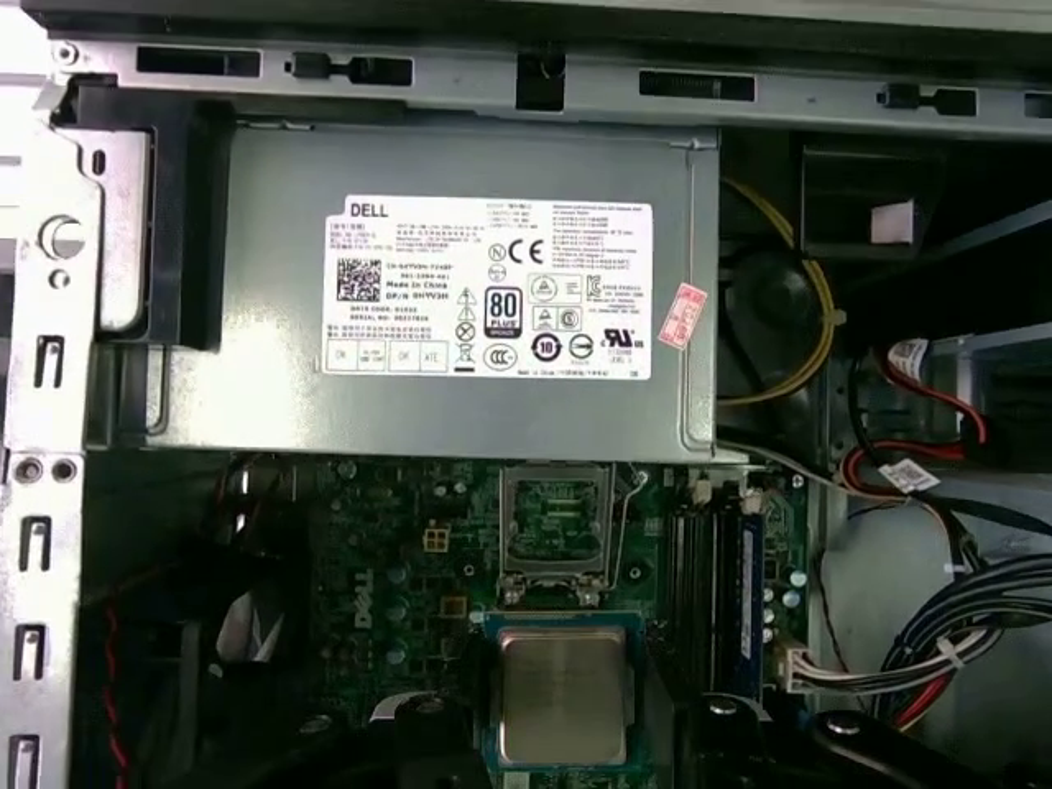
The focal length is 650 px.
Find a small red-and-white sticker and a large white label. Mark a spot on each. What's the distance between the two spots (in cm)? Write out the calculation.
Small red-and-white sticker: at (687, 303), depth ≈ 15.6 cm
Large white label: at (444, 286), depth ≈ 15.4 cm
Difference in the image plane ≈ 5.8 cm
Depth difference = 15.6 - 15.4 = 0.2 cm
Straight-line distance = √(difference in the image plane² + depth difference²) = √(5.8² + 0.2²) = 5.8 cm
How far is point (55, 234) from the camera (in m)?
0.137
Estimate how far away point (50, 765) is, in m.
0.132
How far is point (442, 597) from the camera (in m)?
0.285
